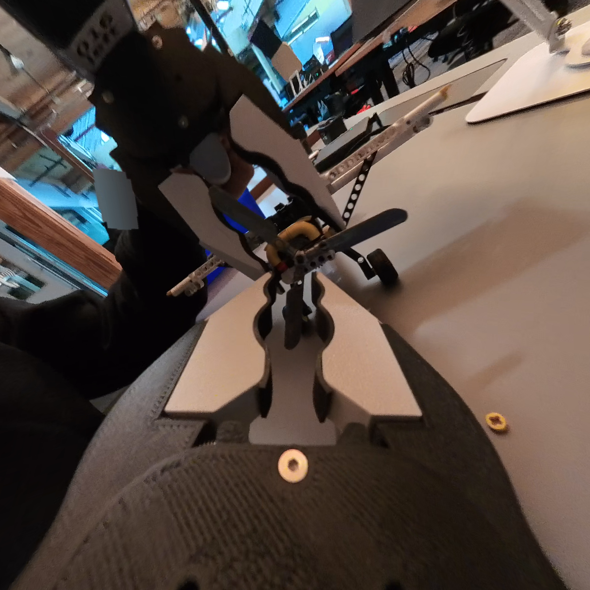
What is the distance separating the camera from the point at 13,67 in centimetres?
349.2

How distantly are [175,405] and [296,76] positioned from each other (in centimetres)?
310.1

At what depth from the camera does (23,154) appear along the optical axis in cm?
429.0

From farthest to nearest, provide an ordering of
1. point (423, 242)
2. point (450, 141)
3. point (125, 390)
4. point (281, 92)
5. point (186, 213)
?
1. point (281, 92)
2. point (125, 390)
3. point (450, 141)
4. point (423, 242)
5. point (186, 213)

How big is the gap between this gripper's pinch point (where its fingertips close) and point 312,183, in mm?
57

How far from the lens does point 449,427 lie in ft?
0.199

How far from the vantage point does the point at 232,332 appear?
8.9 cm

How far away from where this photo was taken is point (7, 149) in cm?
410.2

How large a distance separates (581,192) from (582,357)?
125mm

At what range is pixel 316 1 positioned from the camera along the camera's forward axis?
15.558ft

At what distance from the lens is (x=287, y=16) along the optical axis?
493.8 centimetres

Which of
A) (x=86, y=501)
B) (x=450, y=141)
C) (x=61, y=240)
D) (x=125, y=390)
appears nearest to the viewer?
(x=86, y=501)

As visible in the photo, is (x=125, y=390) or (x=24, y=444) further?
(x=125, y=390)

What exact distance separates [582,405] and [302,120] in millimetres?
4071

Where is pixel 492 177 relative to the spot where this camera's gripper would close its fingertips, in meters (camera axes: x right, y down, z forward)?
(0.179, -0.092, 0.072)

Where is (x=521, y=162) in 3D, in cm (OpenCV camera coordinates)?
(19.7, -11.5, 21.6)

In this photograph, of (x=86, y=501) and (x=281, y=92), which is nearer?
(x=86, y=501)

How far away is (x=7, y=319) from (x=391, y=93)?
8.949 ft

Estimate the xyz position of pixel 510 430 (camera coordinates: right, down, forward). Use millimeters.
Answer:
(98, 61, 113)

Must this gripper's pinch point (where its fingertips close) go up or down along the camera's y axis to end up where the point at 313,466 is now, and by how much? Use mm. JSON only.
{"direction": "down", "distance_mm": 49}

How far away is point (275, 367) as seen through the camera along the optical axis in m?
0.234

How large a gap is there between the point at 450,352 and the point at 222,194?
16.7 centimetres

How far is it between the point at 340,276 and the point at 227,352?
0.659ft

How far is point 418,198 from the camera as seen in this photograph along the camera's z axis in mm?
272

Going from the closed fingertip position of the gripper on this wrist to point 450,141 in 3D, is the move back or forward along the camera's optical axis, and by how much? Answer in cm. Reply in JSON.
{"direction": "forward", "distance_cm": 15.6}

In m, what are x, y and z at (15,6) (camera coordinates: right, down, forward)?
(-0.093, -0.096, 0.083)

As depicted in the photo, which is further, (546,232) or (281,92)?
(281,92)
